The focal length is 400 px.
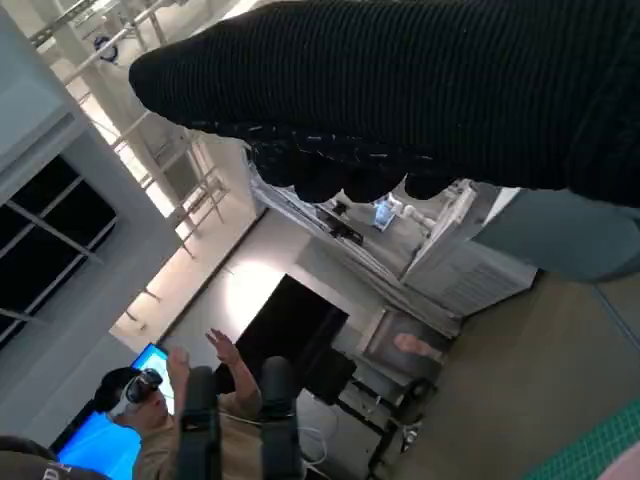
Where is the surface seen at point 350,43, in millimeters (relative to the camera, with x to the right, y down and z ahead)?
(5, -32, 65)

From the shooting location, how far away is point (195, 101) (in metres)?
0.08

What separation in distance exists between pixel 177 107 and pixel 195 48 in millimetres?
12

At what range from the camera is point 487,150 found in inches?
2.44

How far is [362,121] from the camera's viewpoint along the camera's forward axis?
0.223ft

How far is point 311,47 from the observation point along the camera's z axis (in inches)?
2.64

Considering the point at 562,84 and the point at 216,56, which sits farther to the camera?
the point at 216,56

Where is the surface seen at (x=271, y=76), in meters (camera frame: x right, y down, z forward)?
(-0.008, -0.029, 0.071)

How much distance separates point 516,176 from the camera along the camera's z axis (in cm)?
6.2

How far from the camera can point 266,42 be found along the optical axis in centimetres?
7.0

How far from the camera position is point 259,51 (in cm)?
7.1

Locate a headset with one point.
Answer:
[145,384]

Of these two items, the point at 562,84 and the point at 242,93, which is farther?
the point at 242,93

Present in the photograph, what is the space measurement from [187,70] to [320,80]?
2.8 cm

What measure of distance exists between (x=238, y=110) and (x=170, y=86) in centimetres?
1.6

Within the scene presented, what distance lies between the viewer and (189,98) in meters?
0.08
